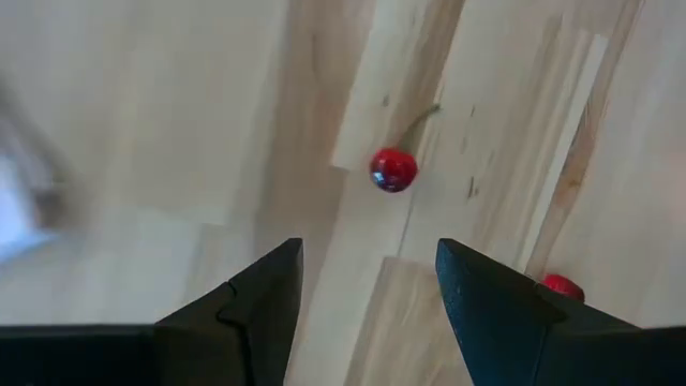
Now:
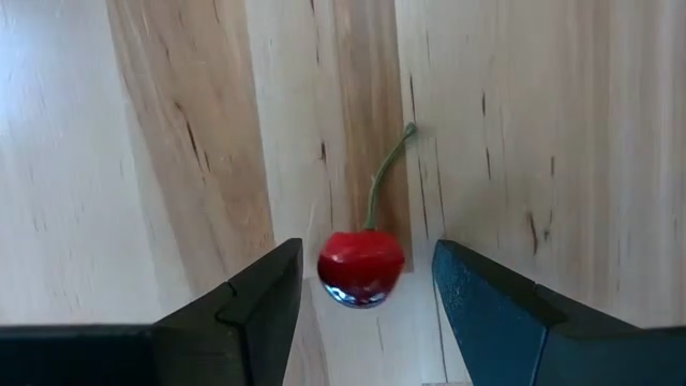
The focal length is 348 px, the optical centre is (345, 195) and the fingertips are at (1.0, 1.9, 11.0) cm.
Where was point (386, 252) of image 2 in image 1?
[406, 162]
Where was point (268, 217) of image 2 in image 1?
[342, 126]
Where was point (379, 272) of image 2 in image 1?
[403, 173]
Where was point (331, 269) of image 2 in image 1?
[377, 165]
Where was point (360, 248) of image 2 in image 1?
[395, 156]
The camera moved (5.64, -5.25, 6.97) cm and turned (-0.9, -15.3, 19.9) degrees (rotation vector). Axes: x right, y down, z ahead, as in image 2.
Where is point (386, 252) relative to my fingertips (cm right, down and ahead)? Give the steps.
Match in image 1: (406, 162)
Lens distortion: small
Without the rotation = (406, 162) rotated by (0.9, 15.3, -19.9) degrees = (489, 116)
Parallax in y = 116 - 252 = -136 px
Pixels from centre = 116 - 195 = -79 px
Depth = (focal length * move down - pixels from centre * move ahead) / parallax = (348 * (-5.25) - (-79) * 6.97) / (-136) = (-1827 - (-550.63)) / (-136) = -1276.37 / (-136) = 9.4 cm
Right of the camera = (x - centre x) * depth / focal length = (386 - 345) * 9.4 / 348 = 1.1 cm
Down from the camera = (y - centre y) * depth / focal length = (252 - 195) * 9.4 / 348 = 1.5 cm
From the fingertips = (right, down, depth) - fingertips = (1.1, 1.5, 9.4) - (1.0, 1.9, 11.0) = (0.1, -0.4, -1.6) cm
Between the fingers? yes
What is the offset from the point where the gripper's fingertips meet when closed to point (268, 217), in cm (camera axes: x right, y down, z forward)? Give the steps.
Match in image 1: (342, 126)
Lens distortion: small
Without the rotation = (342, 126) rotated by (0.9, 15.3, -19.9) degrees = (410, 108)
Parallax in x = 410 - 268 = 142 px
Pixels from centre = 410 - 345 = 65 px
Depth = (focal length * move right - pixels from centre * move ahead) / parallax = (348 * 5.64 - 65 * 6.97) / 142 = (1962.72 - 453.05) / 142 = 1509.67 / 142 = 10.6 cm
Right of the camera = (x - centre x) * depth / focal length = (268 - 345) * 10.6 / 348 = -2.3 cm
Down from the camera = (y - centre y) * depth / focal length = (217 - 195) * 10.6 / 348 = 0.7 cm
From the fingertips = (right, down, depth) - fingertips = (-2.3, 0.7, 10.6) - (1.0, 1.9, 11.0) = (-3.3, -1.2, -0.4) cm
Between the fingers? maybe
